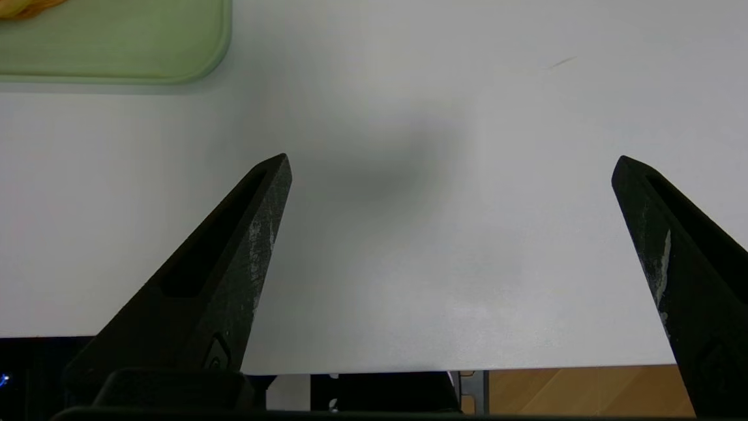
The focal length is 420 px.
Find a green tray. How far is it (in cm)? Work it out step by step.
Position in the image: (139, 31)
Endpoints: (34, 17), (230, 17)
Apparent size = 230 - 34 = 196 px
Real size ≈ 11.0 cm
Distance = focal length × real size / apparent size = 420 × 11.0 / 196 = 23.6 cm
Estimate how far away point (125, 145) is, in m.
0.246
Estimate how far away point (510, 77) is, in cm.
26.3
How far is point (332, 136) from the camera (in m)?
0.255
